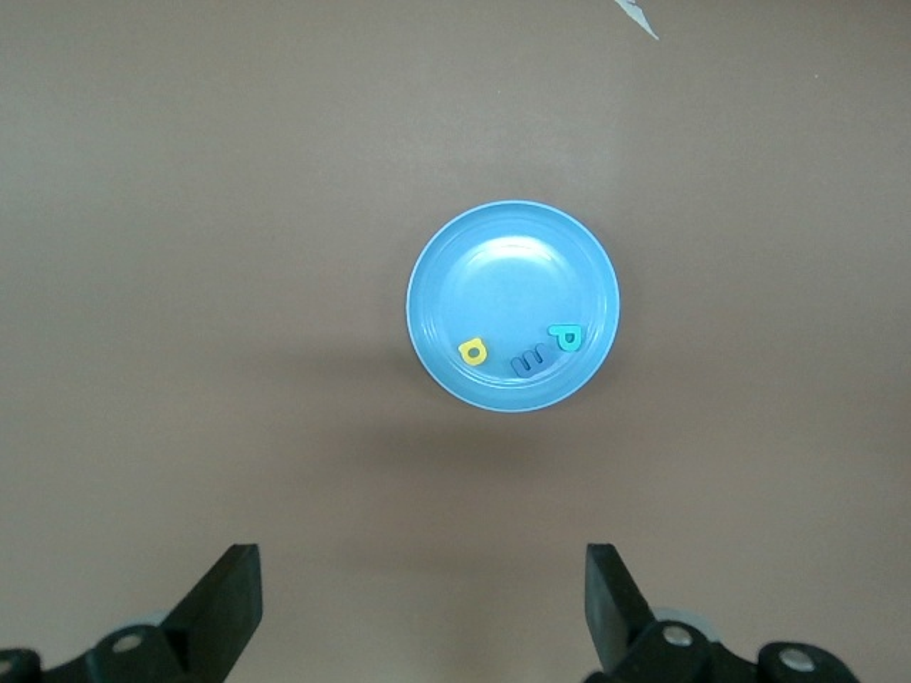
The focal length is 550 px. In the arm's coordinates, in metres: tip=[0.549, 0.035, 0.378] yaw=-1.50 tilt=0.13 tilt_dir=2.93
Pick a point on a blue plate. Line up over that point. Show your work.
Blue plate: at (514, 292)
Where the gripper would land: (463, 328)
Offset right in the picture ≈ 0.050 m
Offset up in the picture ≈ 0.034 m
Picture right, in the arm's axes = (cos(yaw), sin(yaw)) = (cos(-1.50), sin(-1.50)) = (0.071, -0.997)
Picture up, in the arm's axes = (-sin(yaw), cos(yaw)) = (0.997, 0.071)
Move = offset right × picture right + offset up × picture up = 0.050 × (0.071, -0.997) + 0.034 × (0.997, 0.071) = (0.037, -0.047) m
Target = tip + move = (0.549, 0.035) + (0.037, -0.047) = (0.586, -0.012) m
Distance to move = √(0.037² + (-0.047)²) = 0.060 m
Lined up already (within 0.02 m)? 0.060 ≥ 0.02, so no
